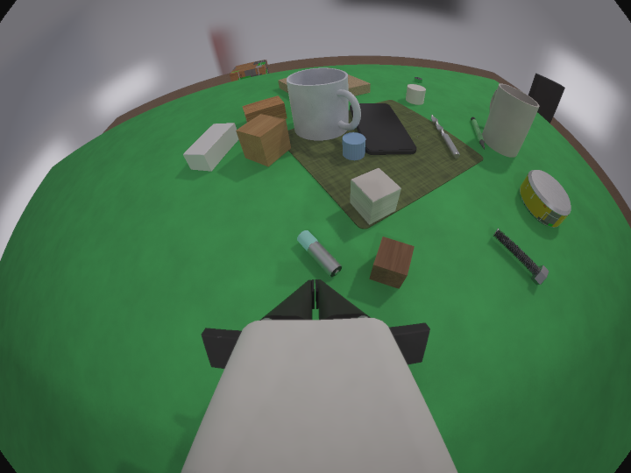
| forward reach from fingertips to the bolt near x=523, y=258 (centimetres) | 3.3 |
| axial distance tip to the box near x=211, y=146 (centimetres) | 18.2 |
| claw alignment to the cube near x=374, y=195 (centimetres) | 5.5 to the right, 5.5 up |
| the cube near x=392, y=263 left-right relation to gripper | right |
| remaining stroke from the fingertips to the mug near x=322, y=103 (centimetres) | 16.9 |
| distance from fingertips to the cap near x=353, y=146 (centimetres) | 19.9 |
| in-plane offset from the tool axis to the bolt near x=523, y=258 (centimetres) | 22.1 to the right, 0.1 up |
